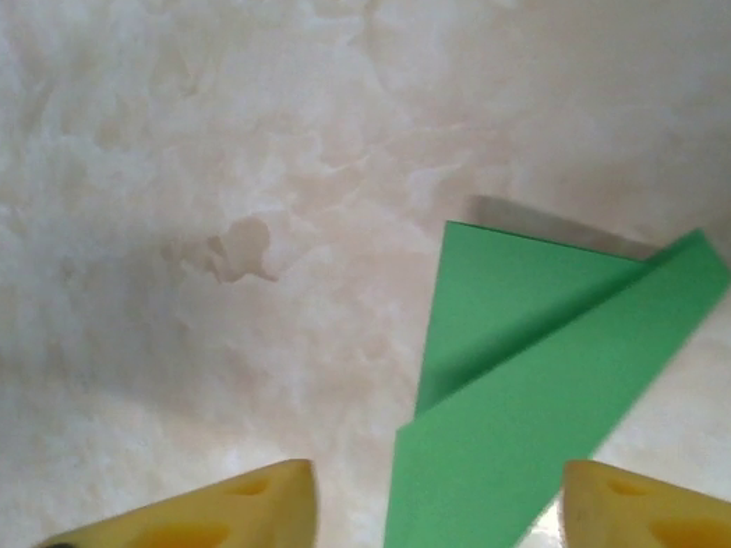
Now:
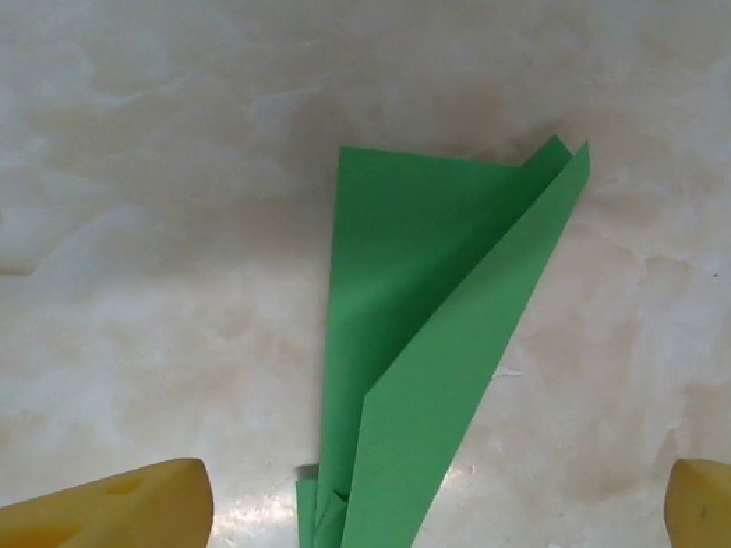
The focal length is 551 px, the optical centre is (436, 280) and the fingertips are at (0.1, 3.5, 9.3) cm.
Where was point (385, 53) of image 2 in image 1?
[519, 135]
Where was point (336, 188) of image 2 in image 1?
[440, 255]
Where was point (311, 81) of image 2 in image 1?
[454, 159]
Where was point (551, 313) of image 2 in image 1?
[661, 434]
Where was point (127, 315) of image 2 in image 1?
[317, 323]
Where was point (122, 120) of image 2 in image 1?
[332, 184]
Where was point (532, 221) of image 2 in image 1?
[615, 314]
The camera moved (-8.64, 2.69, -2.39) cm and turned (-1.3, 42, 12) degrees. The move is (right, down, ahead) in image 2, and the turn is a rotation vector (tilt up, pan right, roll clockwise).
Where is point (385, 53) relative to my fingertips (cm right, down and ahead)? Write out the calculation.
Same point in image 1: (519, 135)
Lens distortion: small
Without the rotation = (519, 135) rotated by (1.3, -42, -12) degrees = (29, 122)
Shift in x = 29 − 385 = -356 px
Pixels from centre = 29 − 436 = -407 px
Depth = (focal length × move right − pixels from centre × move ahead) ÷ shift = (551 × (-8.64) − (-407) × (-2.39)) ÷ (-356) = (-4760.64 − 972.73) ÷ (-356) = -5733.37 ÷ (-356) = 16.1 cm
Right of the camera = (x − centre x) × depth ÷ focal length = (385 − 436) × 16.1 ÷ 551 = -1.5 cm
Down from the camera = (y − centre y) × depth ÷ focal length = (53 − 280) × 16.1 ÷ 551 = -6.6 cm
From the fingertips = (right, down, depth) − fingertips = (-1.5, -6.6, 16.1) − (0.1, 3.5, 9.3) = (-1.6, -10.1, 6.8) cm
Between the fingers? no
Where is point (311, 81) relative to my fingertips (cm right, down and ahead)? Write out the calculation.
Same point in image 1: (454, 159)
Lens distortion: small
Without the rotation = (454, 159) rotated by (1.3, -42, -12) degrees = (-69, 155)
Shift in x = -69 − 311 = -380 px
Pixels from centre = -69 − 436 = -505 px
Depth = (focal length × move right − pixels from centre × move ahead) ÷ shift = (551 × (-8.64) − (-505) × (-2.39)) ÷ (-380) = (-4760.64 − 1206.95) ÷ (-380) = -5967.59 ÷ (-380) = 15.7 cm
Right of the camera = (x − centre x) × depth ÷ focal length = (311 − 436) × 15.7 ÷ 551 = -3.6 cm
Down from the camera = (y − centre y) × depth ÷ focal length = (81 − 280) × 15.7 ÷ 551 = -5.7 cm
From the fingertips = (right, down, depth) − fingertips = (-3.6, -5.7, 15.7) − (0.1, 3.5, 9.3) = (-3.7, -9.2, 6.4) cm
Between the fingers? no
